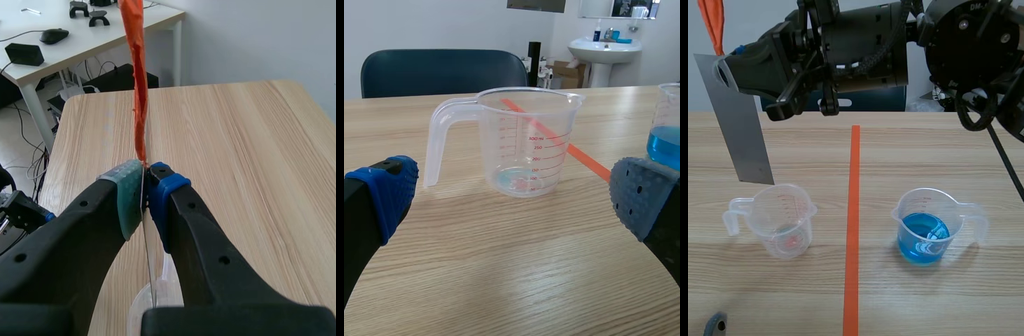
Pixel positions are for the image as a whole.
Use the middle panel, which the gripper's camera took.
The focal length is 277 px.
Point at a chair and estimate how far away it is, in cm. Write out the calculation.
Position in the image: (443, 69)
Opposite edges: (360, 74), (524, 66)
Apparent span = √((524 − 360)² + (74 − 66)²) = 164 px
Real span ≈ 42.7 cm
Depth = focal length × real span / apparent span = 277 × 42.7 / 164 = 72.1 cm
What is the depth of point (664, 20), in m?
2.169
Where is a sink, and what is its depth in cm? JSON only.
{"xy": [604, 50], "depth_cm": 213.2}
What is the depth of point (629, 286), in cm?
17.7
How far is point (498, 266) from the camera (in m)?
0.189
